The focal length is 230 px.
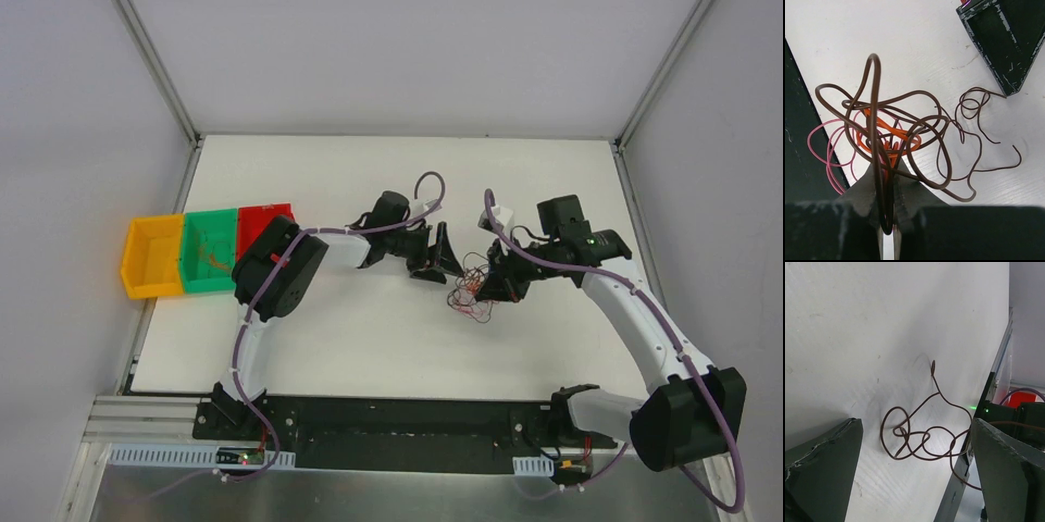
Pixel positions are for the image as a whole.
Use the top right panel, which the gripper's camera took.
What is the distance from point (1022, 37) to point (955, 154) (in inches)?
5.93

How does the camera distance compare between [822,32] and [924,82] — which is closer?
[924,82]

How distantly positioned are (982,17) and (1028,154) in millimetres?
162

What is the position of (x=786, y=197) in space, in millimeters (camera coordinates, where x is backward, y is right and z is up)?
(-378, -222, -117)

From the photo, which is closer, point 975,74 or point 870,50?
point 975,74

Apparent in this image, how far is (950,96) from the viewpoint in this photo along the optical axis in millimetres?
295

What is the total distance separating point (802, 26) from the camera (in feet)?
1.176

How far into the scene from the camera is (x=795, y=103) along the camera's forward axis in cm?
36.6

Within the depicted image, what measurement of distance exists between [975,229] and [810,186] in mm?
381

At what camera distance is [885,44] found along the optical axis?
1.045 ft

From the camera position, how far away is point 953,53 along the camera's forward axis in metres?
0.293

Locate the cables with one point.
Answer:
(893, 135)

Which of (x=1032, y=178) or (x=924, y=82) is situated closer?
(x=1032, y=178)

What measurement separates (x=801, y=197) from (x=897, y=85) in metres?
0.243

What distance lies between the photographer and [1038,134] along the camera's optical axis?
269 mm

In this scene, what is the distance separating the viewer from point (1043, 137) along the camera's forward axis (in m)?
0.268

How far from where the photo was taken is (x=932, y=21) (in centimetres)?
30.0

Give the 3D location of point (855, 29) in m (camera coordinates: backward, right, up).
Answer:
(-0.331, -0.087, 0.145)
